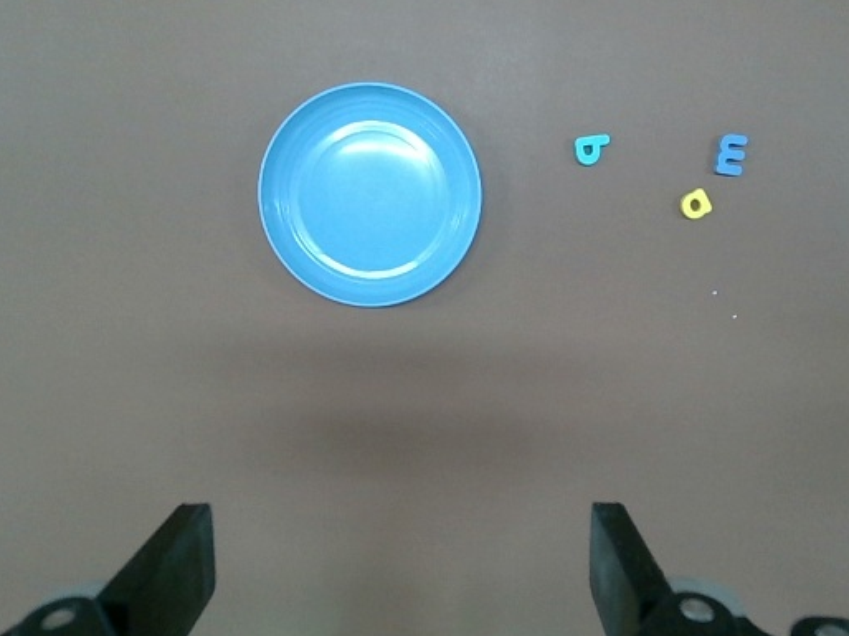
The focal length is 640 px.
For the blue plate located at (370,197), the width is twenty centimetres.
